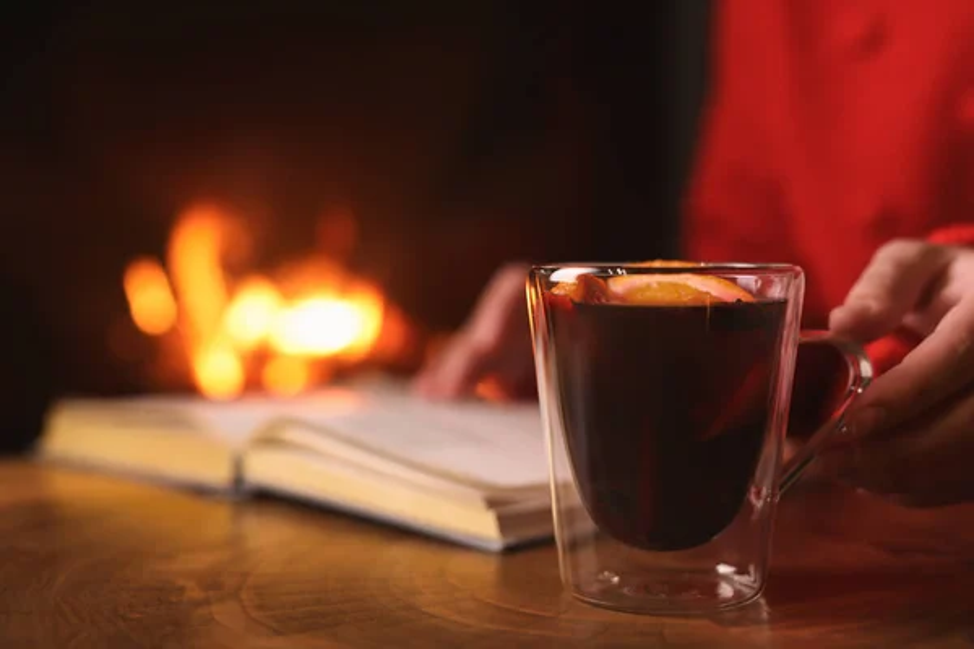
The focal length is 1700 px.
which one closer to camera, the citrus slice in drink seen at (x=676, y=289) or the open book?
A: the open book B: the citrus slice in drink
B

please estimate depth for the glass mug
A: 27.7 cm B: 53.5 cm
B

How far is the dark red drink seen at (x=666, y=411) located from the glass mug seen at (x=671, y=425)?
0.5 cm

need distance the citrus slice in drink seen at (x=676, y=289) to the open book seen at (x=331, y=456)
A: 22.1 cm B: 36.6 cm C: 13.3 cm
A

